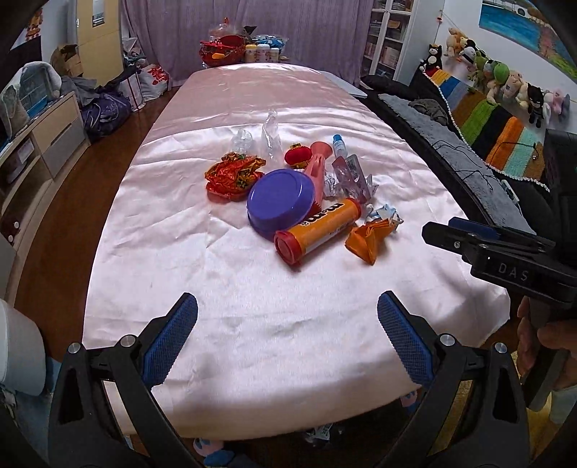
**Question:** am i right that the spot at (x=421, y=187) is further from camera than the spot at (x=322, y=157)
**Answer:** Yes.

**Question:** Would you say the spot at (x=439, y=103) lies more than 90 cm from where the camera is?
**Answer:** Yes.

**Question:** Which is at less depth: the spot at (x=111, y=201) or the spot at (x=431, y=227)?
**Answer:** spot at (x=431, y=227)

**Question:** Give me the range from the camera to the spot at (x=334, y=355). I need it in centimeters.
**Answer:** 16

**Question:** distance camera the spot at (x=358, y=185)
I need it in centimeters.
**Answer:** 24

